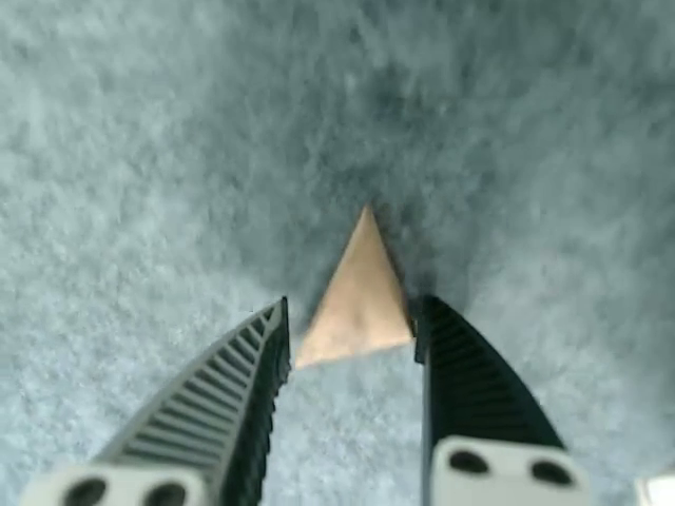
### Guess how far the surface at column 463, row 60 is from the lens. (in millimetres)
106mm

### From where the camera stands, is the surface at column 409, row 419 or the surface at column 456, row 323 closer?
The surface at column 456, row 323

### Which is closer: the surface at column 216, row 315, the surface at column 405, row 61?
The surface at column 405, row 61

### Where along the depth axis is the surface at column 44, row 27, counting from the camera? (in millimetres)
119mm

